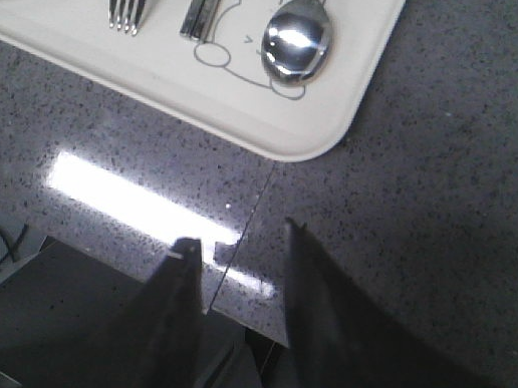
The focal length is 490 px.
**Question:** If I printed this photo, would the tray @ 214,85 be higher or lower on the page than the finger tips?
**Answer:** higher

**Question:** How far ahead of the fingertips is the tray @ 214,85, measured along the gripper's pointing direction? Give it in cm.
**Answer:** approximately 17.3 centimetres

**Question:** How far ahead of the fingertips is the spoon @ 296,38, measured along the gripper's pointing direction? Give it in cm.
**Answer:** approximately 16.7 centimetres

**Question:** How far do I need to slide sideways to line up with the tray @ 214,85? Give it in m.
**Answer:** 0.017 metres to the left

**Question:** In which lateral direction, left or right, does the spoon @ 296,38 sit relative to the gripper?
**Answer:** right

